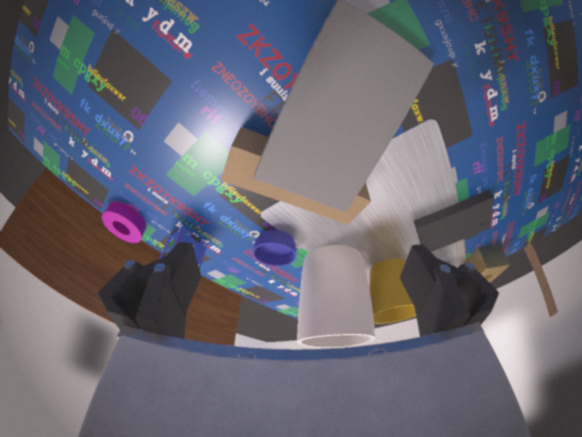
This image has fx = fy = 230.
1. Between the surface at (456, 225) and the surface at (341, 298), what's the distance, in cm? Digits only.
16.5
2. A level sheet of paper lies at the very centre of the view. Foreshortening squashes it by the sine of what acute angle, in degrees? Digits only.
41
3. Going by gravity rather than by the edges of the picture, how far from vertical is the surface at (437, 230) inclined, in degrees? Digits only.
90
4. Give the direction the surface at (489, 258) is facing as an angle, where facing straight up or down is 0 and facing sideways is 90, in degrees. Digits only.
90
